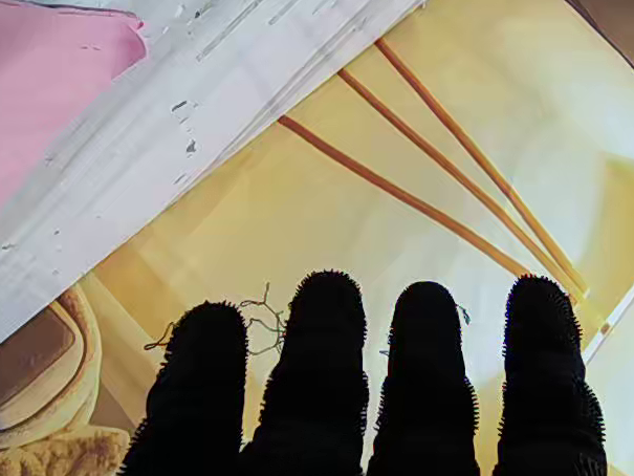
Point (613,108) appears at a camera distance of 65.5 centimeters.
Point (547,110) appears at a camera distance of 63.9 centimeters.
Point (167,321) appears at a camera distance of 53.0 centimeters.
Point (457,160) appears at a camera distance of 60.3 centimeters.
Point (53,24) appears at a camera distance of 21.4 centimeters.
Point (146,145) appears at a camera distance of 38.2 centimeters.
